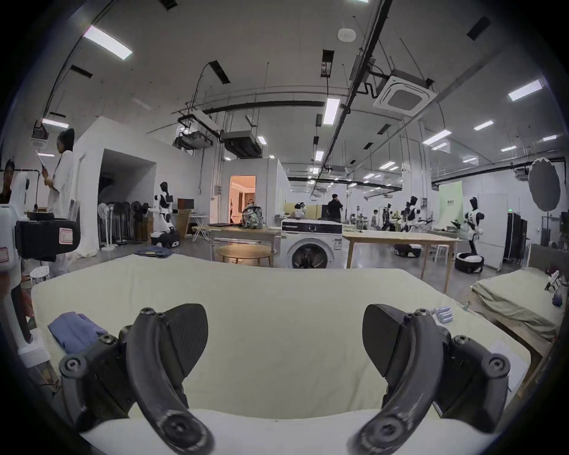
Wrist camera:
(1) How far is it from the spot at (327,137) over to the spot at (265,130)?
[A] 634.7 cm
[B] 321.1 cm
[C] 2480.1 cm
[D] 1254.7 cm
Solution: B
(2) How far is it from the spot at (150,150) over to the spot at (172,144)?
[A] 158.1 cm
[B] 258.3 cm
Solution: A
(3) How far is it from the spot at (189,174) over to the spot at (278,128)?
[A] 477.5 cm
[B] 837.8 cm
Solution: A
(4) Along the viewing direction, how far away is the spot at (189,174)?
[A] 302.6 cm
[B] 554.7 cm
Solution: B
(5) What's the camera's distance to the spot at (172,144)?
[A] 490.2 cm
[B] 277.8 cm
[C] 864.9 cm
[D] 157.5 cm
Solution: A
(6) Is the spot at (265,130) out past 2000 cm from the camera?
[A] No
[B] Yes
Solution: A
